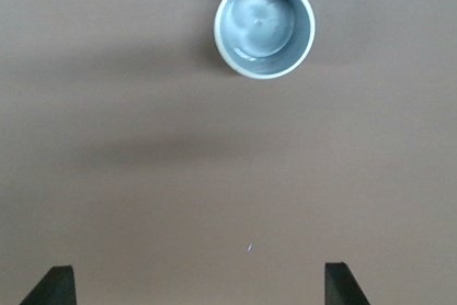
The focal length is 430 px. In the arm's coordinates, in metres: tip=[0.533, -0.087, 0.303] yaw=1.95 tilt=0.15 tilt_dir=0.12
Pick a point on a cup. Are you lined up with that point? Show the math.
Cup: at (264, 18)
Where the gripper would land: (227, 97)
Error right in the picture ≈ 0.038 m
Error up in the picture ≈ 0.083 m
Picture right, in the arm's axes = (cos(yaw), sin(yaw)) = (cos(1.95), sin(1.95)) = (-0.370, 0.929)
Picture up, in the arm's axes = (-sin(yaw), cos(yaw)) = (-0.929, -0.370)
Move = error right × picture right + error up × picture up = 0.038 × (-0.370, 0.929) + 0.083 × (-0.929, -0.370) = (-0.091, 0.005) m
Target = tip + move = (0.533, -0.087) + (-0.091, 0.005) = (0.442, -0.082) m
Length of the move = √((-0.091)² + 0.005²) = 0.091 m
Lined up (within 0.02 m)? 0.091 ≥ 0.02, so no
